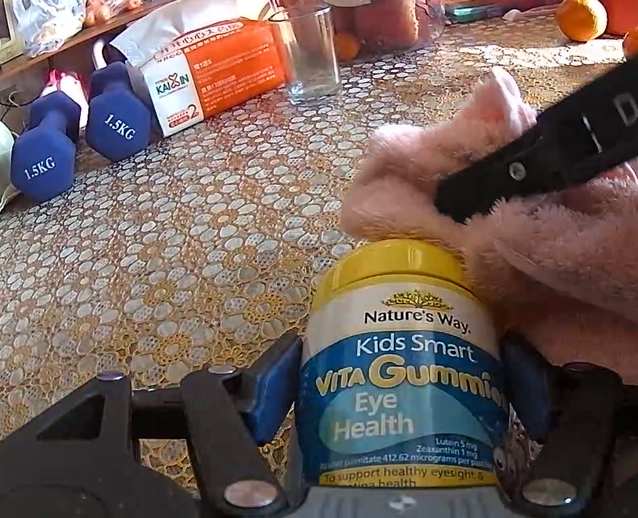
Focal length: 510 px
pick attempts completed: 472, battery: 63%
Question: What's the camera's distance to the patterned tablecloth at x=168, y=246?
Answer: I'd estimate 30.0 centimeters.

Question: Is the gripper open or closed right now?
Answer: Partly open, around the bottle

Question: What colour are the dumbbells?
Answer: Blue

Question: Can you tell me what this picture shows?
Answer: A gripper's jaws are on either side of a bottle of kids' vitamin gummies on a patterned tablecloth, with a fluffy pink cloth, two blue dumbbells and an orange-and-white packet nearby.

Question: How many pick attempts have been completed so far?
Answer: 472 pick attempts

